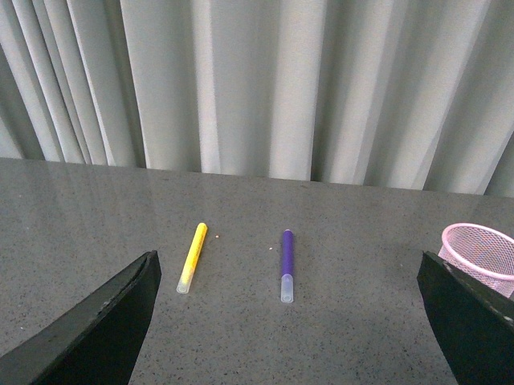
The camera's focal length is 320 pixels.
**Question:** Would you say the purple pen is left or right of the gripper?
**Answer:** right

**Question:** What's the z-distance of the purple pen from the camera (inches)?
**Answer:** 17.7

